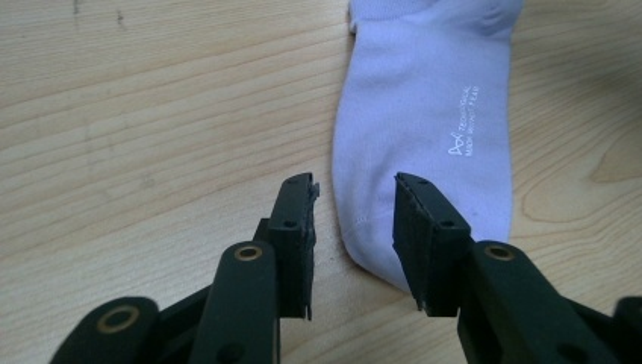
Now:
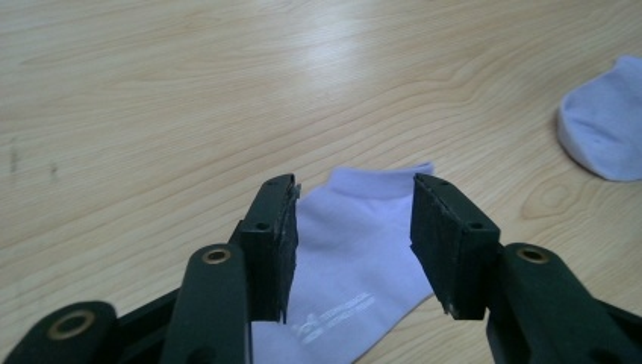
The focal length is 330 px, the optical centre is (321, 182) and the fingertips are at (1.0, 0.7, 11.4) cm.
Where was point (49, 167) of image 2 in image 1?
[115, 14]
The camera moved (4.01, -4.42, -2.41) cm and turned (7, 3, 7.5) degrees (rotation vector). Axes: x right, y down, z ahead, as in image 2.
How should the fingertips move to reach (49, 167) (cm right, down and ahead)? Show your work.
Same point in image 1: (115, 14)
Lens distortion: small
Corrected for the turn = (115, 14) rotated by (-7, -3, -7.5) degrees = (83, 85)
Shift in y = 85 − 167 = -82 px
Pixels from centre = 85 − 182 = -97 px
Depth = (focal length × move down − pixels from centre × move ahead) / shift = (330 × (-4.42) − (-97) × (-2.41)) / (-82) = (-1458.6 − 233.77) / (-82) = -1692.37 / (-82) = 20.6 cm
Right of the camera ≈ -17.2 cm
Down from the camera ≈ -0.9 cm
From the fingertips = (right, down, depth) − fingertips = (-17.2, -0.9, 20.6) − (1.0, 0.7, 11.4) = (-18.2, -1.6, 9.2) cm
Would closing now pinch that exact spot? no
